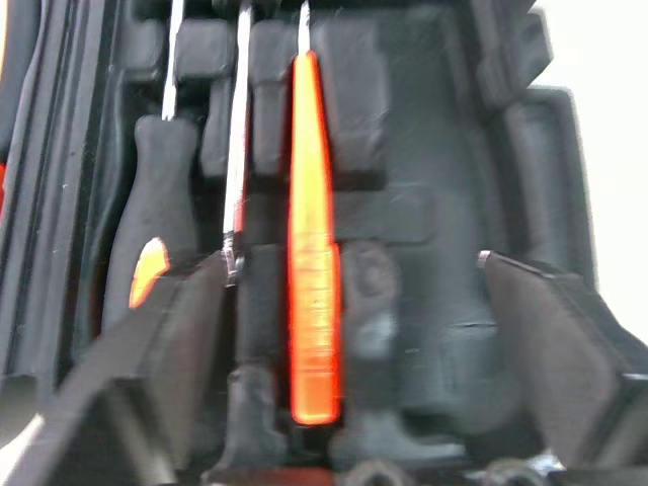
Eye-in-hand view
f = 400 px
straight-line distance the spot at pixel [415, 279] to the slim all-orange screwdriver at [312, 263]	3.7 centimetres
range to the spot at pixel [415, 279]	12.3 centimetres
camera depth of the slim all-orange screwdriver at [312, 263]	10.4 centimetres
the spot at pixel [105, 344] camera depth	6.4 centimetres
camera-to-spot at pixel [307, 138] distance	11.4 centimetres
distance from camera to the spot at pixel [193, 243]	11.0 centimetres
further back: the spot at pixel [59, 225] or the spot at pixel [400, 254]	the spot at pixel [400, 254]
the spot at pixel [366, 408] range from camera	9.8 centimetres
